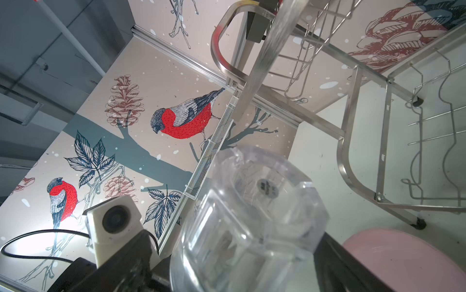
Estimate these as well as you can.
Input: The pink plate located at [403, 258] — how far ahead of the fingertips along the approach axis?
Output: Roughly 7.2 centimeters
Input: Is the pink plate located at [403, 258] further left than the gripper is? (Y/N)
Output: N
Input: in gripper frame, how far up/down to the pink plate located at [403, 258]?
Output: 14.9 centimeters down
